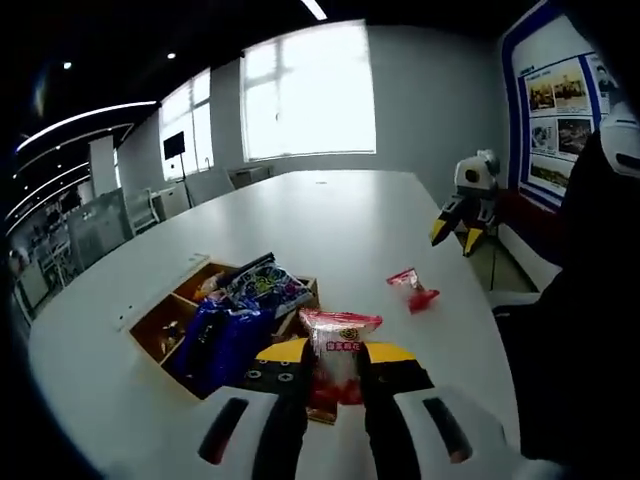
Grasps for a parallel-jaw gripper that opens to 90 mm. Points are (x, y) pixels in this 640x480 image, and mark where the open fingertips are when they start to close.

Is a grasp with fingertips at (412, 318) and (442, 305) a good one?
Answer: No

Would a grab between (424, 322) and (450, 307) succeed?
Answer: No

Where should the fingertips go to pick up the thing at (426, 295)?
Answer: [[374, 283], [424, 282]]

